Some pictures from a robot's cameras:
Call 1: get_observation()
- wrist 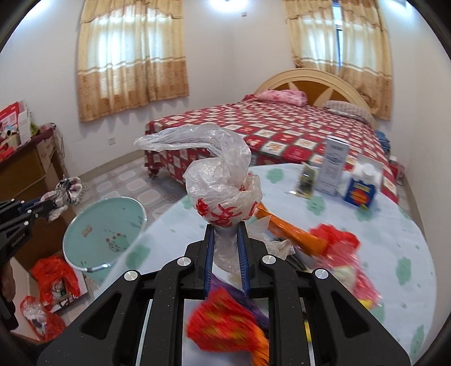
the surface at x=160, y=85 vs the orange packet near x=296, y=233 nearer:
the orange packet near x=296, y=233
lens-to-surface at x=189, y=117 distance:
1.22m
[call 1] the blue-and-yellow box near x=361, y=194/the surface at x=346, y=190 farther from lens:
the surface at x=346, y=190
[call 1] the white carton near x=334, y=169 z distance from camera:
0.33m
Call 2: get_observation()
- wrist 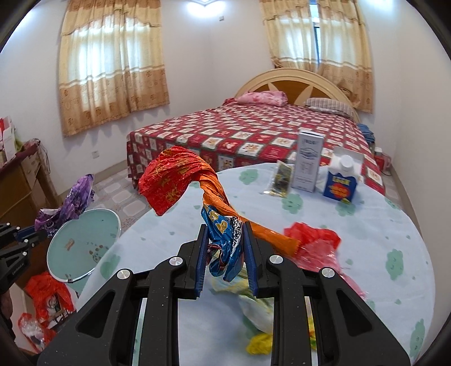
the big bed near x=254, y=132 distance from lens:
0.77m
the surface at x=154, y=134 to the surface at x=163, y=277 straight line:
1.09m
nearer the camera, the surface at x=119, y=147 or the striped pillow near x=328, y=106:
the striped pillow near x=328, y=106
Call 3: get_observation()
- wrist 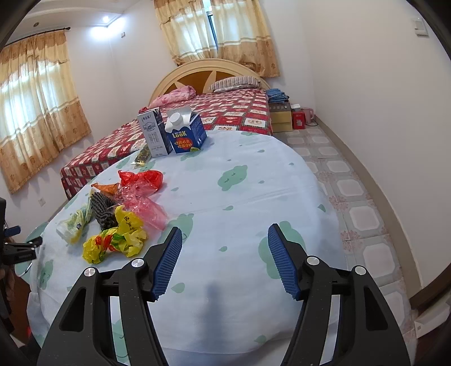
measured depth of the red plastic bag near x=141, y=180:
0.29m
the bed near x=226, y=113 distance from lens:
0.75m
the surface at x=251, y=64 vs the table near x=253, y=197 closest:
the table near x=253, y=197
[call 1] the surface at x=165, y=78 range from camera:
1.92m
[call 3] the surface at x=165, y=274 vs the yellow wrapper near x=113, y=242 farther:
the yellow wrapper near x=113, y=242
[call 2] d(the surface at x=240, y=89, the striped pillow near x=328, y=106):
1.42m
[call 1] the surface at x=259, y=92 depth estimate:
2.48m
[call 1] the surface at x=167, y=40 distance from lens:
1.65m
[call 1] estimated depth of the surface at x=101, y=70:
1.26m
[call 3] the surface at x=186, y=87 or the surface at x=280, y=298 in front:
the surface at x=280, y=298
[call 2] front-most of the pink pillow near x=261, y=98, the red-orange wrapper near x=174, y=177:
the red-orange wrapper
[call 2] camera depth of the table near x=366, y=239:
0.22m
